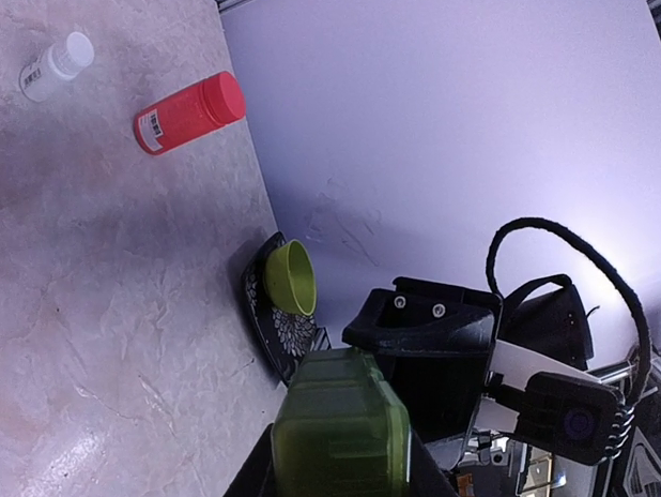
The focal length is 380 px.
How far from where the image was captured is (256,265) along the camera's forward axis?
0.506 meters

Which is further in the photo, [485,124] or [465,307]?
[485,124]

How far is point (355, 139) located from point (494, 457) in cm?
86.9

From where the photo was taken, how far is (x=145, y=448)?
250mm

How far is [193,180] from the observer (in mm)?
430

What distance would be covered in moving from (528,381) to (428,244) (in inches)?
22.99

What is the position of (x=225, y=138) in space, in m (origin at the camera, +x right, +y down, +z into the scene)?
(-0.161, -0.167, 0.546)

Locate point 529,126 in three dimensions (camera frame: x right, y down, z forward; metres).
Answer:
(0.379, -0.231, 0.626)

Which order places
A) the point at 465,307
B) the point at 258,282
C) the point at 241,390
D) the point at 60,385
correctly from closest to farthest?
the point at 465,307 → the point at 60,385 → the point at 241,390 → the point at 258,282

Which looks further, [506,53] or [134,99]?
[506,53]

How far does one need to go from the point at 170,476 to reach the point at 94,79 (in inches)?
14.28

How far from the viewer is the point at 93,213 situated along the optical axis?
0.871ft

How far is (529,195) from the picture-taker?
657mm

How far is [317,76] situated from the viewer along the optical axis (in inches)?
26.89

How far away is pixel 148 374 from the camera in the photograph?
28.2 cm

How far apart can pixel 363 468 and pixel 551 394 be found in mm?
122

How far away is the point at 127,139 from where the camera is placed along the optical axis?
32.2cm

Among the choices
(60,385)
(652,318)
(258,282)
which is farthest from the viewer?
(652,318)

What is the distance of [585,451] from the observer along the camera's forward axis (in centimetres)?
11.8

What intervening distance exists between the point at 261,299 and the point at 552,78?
0.661 meters

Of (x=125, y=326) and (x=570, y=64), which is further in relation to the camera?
(x=570, y=64)

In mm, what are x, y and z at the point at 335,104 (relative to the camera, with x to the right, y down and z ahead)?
(9, -275, 689)

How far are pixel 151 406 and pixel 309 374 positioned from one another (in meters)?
0.246
